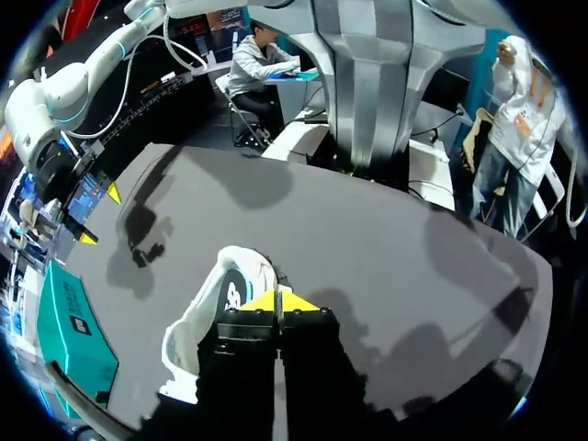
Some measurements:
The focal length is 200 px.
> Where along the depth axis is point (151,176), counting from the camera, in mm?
It's roughly 523 mm from the lens.
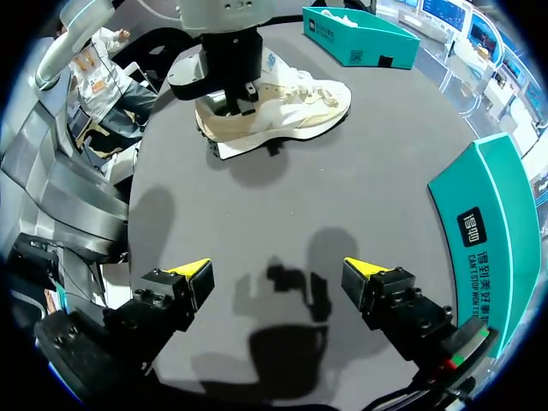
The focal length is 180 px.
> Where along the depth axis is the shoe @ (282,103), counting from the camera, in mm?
It's roughly 255 mm from the lens.
